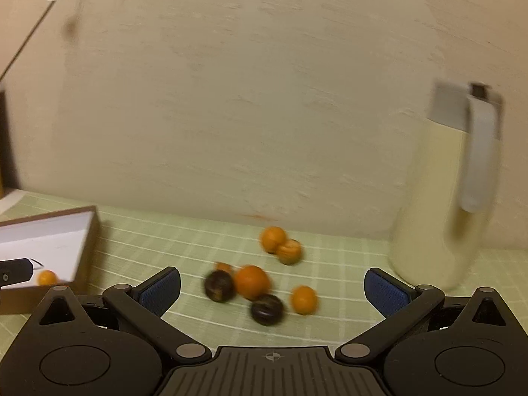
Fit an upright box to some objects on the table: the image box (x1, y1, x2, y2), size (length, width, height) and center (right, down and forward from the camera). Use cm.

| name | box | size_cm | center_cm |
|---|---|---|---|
| dark purple fruit | [250, 294, 284, 326] | [3.1, 3.0, 2.4] | [0.3, 12.4, 28.7] |
| dark purple fruit | [204, 270, 236, 303] | [3.4, 3.1, 2.6] | [-5.2, 10.8, 31.8] |

